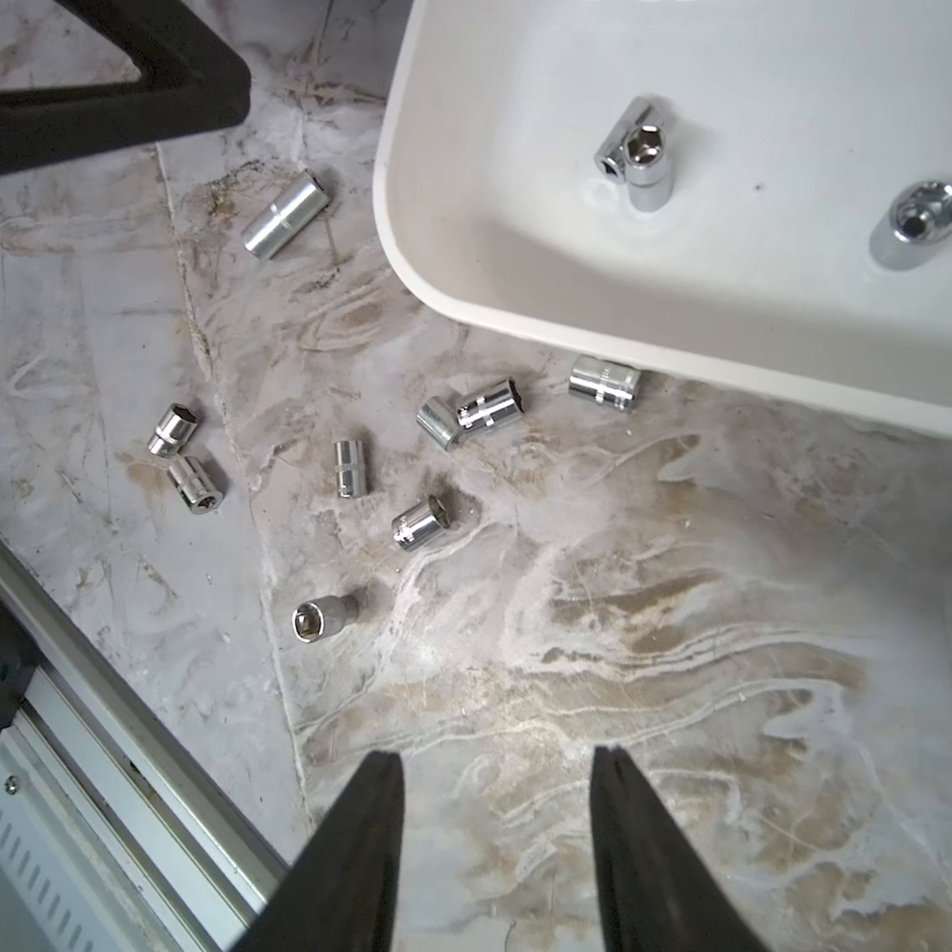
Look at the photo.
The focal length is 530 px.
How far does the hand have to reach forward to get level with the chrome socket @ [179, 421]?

19.9 cm.

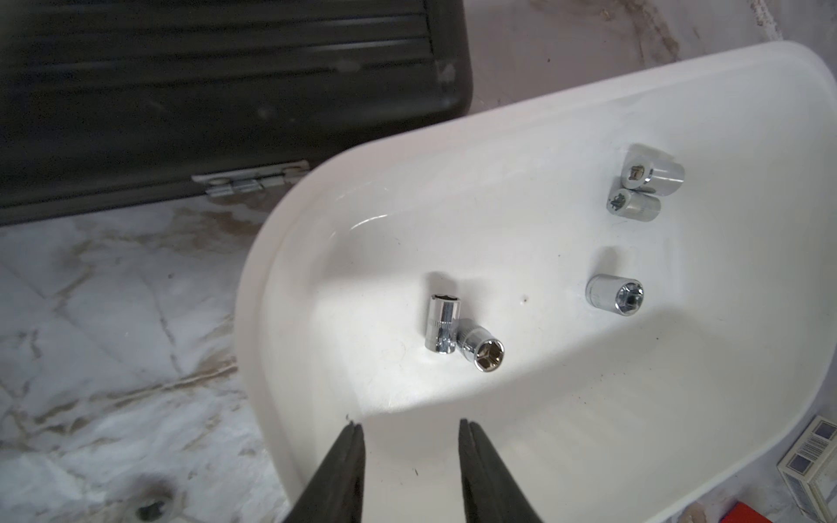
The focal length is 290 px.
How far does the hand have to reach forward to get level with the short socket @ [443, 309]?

5.7 cm.

